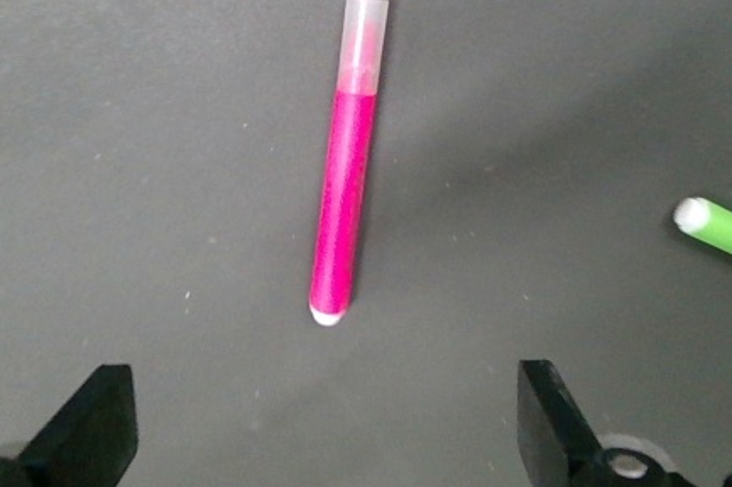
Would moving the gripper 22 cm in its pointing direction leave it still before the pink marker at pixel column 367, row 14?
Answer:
Nope
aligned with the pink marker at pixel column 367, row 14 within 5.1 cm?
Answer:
Nope
